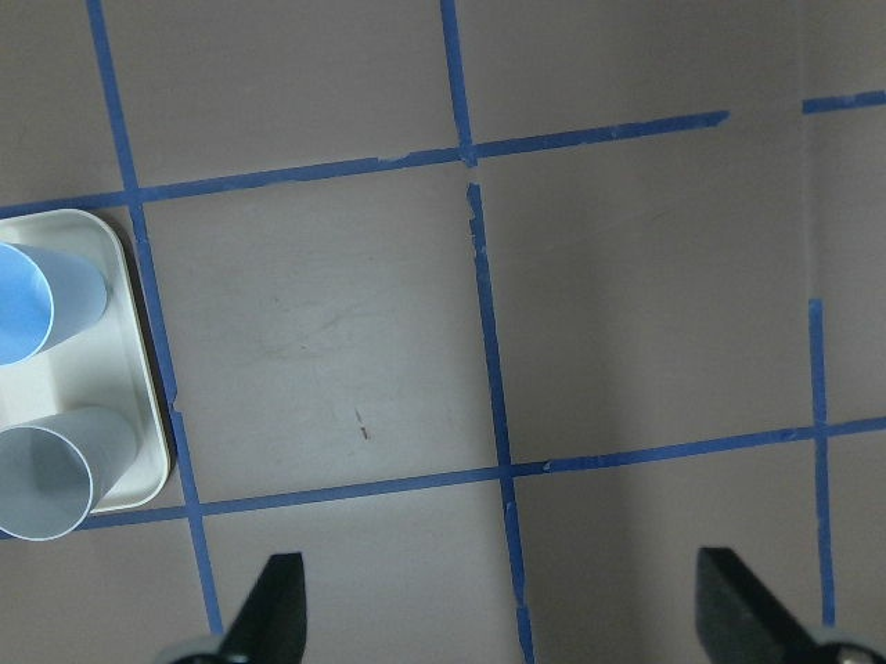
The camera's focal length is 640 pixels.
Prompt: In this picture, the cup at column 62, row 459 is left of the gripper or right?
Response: It's left for the cup at column 62, row 459.

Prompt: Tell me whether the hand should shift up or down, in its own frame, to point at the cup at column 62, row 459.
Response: It's down.

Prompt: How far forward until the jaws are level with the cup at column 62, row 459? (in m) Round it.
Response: I'd say 0.30 m.

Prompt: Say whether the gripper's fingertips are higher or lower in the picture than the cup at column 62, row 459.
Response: The gripper's fingertips are lower in the picture.

